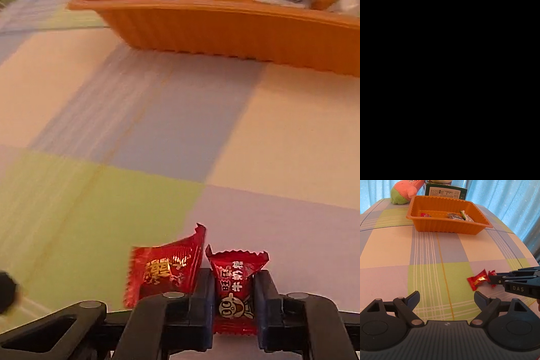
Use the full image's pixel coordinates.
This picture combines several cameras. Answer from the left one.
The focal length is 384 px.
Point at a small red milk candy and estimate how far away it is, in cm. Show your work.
Location: (237, 284)
Edges: (228, 334), (237, 250)
Apparent size = sqrt((237 - 228)**2 + (334 - 250)**2) = 84 px
Physical size ~ 3.2 cm
Depth = focal length * physical size / apparent size = 384 * 3.2 / 84 = 14.6 cm
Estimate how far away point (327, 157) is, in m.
0.224
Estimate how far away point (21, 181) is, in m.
0.239
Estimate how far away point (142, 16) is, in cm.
27.1
